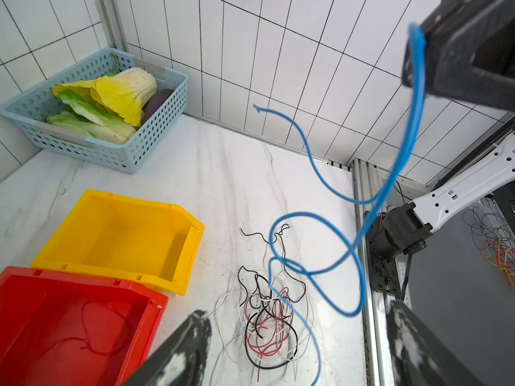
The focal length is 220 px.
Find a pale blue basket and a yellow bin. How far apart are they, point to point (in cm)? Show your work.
Pale blue basket: at (26, 110), depth ≈ 40.0 cm
Yellow bin: at (121, 237), depth ≈ 37.9 cm
Offset across the image ≈ 28.7 cm
Depth offset = 40.0 - 37.9 = 2.1 cm
Straight-line distance = √(offset across the image² + depth offset²) = √(28.7² + 2.1²) = 28.8 cm
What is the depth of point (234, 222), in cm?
46.2
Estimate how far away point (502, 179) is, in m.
0.357
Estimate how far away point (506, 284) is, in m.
0.599
